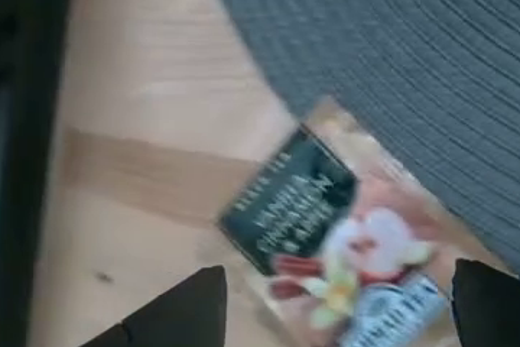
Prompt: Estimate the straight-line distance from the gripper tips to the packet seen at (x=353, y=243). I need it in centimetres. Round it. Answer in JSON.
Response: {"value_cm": 4}

